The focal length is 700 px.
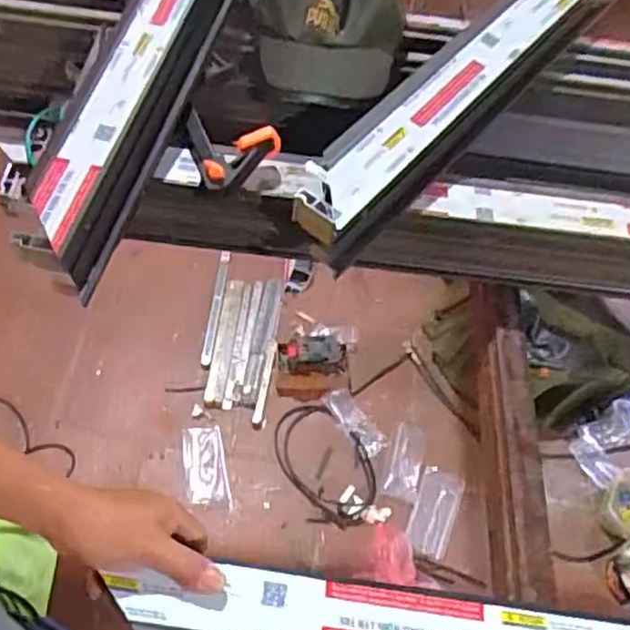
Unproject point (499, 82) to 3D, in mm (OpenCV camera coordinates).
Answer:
(197, -249, 774)

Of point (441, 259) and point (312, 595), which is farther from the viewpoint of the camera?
point (441, 259)

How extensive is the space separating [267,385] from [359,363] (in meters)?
0.28

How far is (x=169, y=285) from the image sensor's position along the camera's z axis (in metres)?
1.74

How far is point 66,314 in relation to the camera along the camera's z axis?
175.4 cm

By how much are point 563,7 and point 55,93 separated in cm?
59.1

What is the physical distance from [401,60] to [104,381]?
3.354 ft

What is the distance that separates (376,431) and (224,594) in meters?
1.08

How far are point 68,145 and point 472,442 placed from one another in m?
1.16

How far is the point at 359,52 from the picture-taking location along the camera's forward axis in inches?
29.74

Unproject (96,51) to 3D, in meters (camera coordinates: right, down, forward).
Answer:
(-0.226, -0.271, 0.727)

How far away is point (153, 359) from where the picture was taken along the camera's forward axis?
160.3 cm

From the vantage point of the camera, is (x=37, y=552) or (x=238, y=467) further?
(x=238, y=467)

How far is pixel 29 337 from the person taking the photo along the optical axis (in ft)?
5.48

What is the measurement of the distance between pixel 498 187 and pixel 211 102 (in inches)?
12.57

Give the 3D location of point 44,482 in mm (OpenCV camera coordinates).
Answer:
(-192, 119, 485)

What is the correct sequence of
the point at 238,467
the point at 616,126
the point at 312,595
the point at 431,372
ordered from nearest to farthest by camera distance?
the point at 312,595 < the point at 616,126 < the point at 238,467 < the point at 431,372

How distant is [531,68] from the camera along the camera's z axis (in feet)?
2.69

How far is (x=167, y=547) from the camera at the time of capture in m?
0.51

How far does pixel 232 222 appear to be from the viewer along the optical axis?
71.5 cm

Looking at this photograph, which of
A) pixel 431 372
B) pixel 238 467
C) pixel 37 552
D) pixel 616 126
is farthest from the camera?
pixel 431 372

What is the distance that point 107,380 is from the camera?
1549mm

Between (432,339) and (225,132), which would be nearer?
(225,132)
